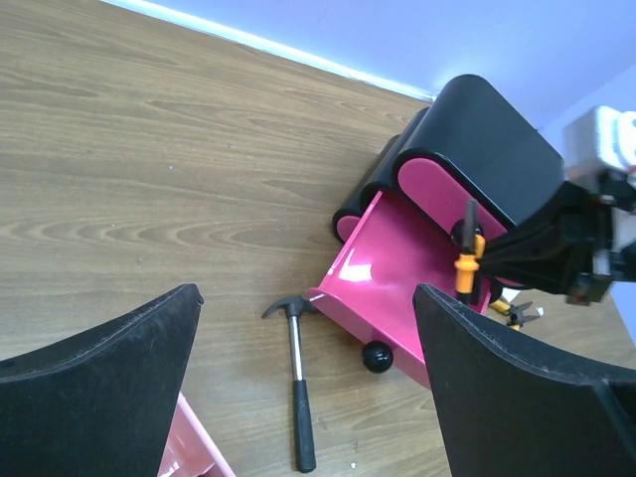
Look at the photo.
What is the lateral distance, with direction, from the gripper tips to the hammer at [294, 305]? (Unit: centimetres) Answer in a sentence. It comes to 2.1 centimeters left.
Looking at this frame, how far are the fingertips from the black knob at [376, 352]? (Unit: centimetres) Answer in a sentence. It's 23.3 centimeters.
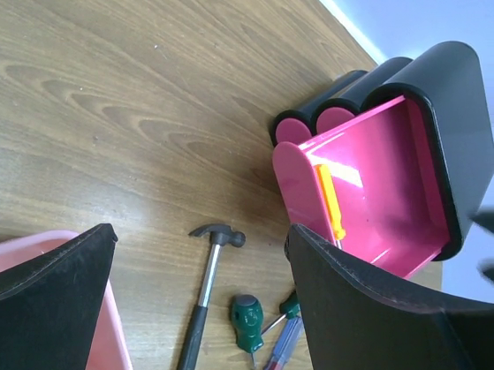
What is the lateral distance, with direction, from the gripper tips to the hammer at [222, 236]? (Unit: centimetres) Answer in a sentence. It comes to 1.5 centimeters right.
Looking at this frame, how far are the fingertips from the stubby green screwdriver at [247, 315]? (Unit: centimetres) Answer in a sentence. It's 24.7 centimeters.
